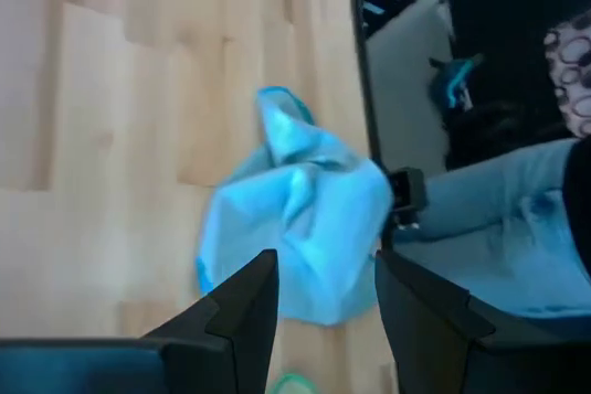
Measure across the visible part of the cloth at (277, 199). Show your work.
Actual span ≈ 16.0 cm
Endpoints: (222, 183), (379, 231)
Apparent span = sqrt((379 - 222)^2 + (231 - 183)^2) = 164 px
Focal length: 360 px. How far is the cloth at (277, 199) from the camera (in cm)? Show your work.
Depth = focal length * actual span / apparent span = 360 * 16.0 / 164 = 35.1 cm
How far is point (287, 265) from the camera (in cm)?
33.1
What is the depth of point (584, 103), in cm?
199.9
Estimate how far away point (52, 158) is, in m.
0.255
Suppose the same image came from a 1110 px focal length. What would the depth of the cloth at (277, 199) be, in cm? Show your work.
Depth = focal length * actual span / apparent span = 1110 * 16.0 / 164 = 108.3 cm
